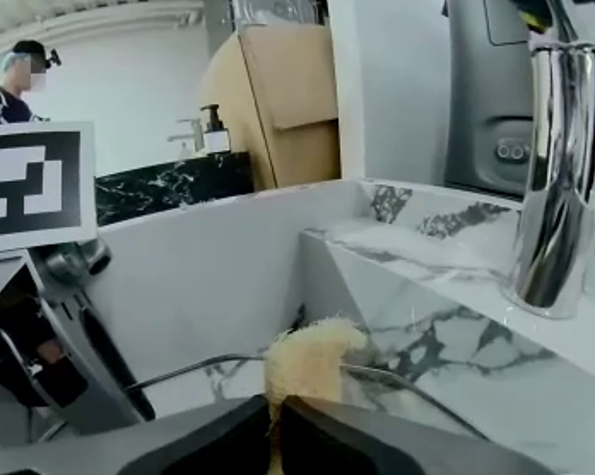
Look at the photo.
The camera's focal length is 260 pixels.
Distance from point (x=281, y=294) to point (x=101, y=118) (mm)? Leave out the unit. 3154
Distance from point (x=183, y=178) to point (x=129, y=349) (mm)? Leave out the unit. 504
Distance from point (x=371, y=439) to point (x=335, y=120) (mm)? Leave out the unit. 739
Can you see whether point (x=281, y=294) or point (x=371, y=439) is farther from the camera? point (x=281, y=294)
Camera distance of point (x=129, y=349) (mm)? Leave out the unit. 196
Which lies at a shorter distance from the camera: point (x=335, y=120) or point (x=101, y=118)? point (x=335, y=120)
